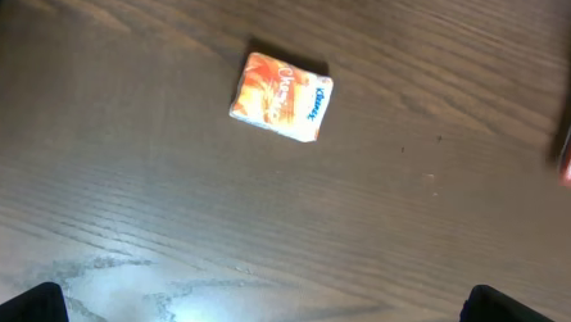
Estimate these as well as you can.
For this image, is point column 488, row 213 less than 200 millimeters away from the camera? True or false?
false

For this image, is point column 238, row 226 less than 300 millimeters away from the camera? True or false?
false

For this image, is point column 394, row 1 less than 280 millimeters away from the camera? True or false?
false

